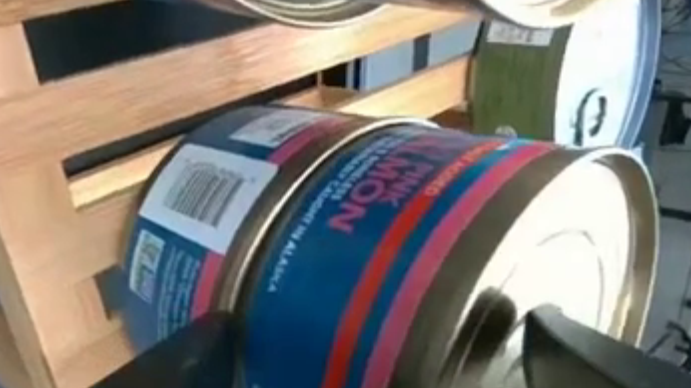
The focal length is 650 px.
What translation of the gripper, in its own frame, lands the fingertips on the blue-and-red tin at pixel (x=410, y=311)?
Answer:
Right 0.004 metres, up 0.013 metres, back 0.012 metres
